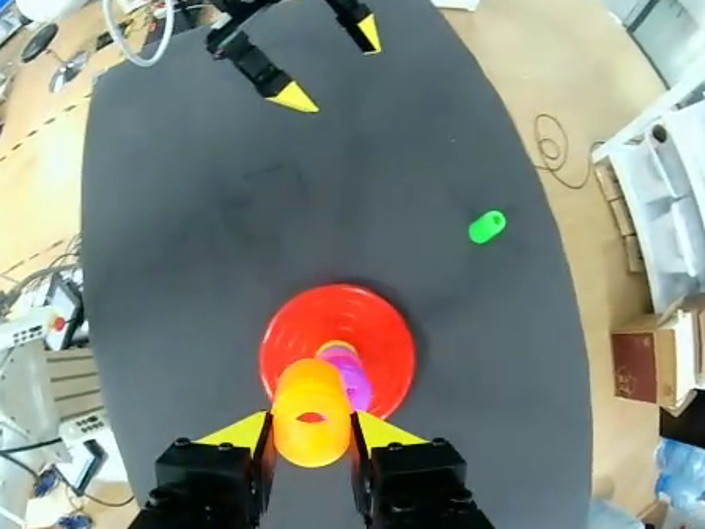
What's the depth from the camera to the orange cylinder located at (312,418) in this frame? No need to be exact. It's 4 in away.
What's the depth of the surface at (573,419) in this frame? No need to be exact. It's 14 in away.
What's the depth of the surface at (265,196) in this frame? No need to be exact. It's 16 in away.
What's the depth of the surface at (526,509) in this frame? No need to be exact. It's 13 in away.
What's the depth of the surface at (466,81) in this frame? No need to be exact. It's 17 in away.
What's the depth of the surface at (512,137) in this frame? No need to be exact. It's 17 in away.
